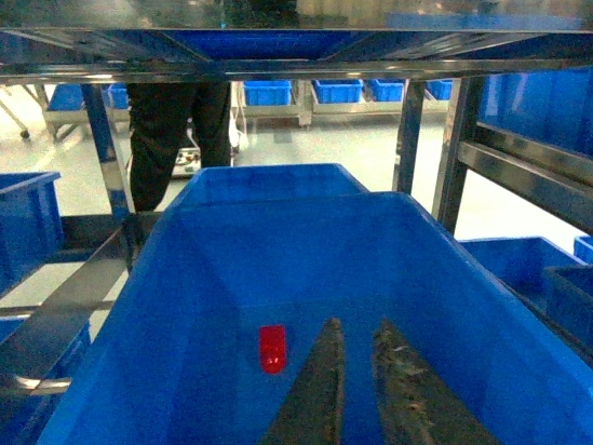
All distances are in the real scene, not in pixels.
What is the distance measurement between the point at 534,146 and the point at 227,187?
2.149 feet

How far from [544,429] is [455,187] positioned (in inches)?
30.77

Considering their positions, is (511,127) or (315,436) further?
(511,127)

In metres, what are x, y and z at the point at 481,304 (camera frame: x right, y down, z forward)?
(0.165, 0.073, 0.379)

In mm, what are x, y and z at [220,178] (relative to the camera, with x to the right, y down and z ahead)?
(-177, -101, 1036)

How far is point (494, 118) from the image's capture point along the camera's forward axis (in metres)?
0.930

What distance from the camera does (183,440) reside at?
0.429 m

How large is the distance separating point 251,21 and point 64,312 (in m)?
0.678

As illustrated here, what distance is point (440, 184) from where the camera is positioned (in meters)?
1.029

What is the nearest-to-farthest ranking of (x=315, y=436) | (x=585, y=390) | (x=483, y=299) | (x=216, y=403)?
1. (x=315, y=436)
2. (x=585, y=390)
3. (x=483, y=299)
4. (x=216, y=403)

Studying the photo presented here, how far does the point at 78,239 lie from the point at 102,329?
783 millimetres

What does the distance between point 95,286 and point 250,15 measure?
0.779 metres

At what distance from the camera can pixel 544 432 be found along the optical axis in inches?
11.02

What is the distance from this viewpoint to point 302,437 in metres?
0.066

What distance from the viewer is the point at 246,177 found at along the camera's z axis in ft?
3.436

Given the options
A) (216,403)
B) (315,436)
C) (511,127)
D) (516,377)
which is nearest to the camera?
(315,436)

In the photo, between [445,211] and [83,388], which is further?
[445,211]

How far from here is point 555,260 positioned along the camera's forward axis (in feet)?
3.931

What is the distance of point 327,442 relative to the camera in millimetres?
66

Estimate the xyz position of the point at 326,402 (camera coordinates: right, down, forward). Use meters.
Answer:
(0.005, 0.031, 0.073)

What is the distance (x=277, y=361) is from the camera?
0.510 m

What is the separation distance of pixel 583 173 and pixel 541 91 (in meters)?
0.231

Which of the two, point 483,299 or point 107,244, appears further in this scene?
point 107,244
